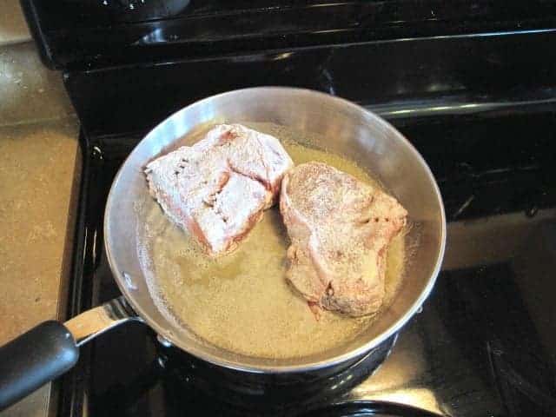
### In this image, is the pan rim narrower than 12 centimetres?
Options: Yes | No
No

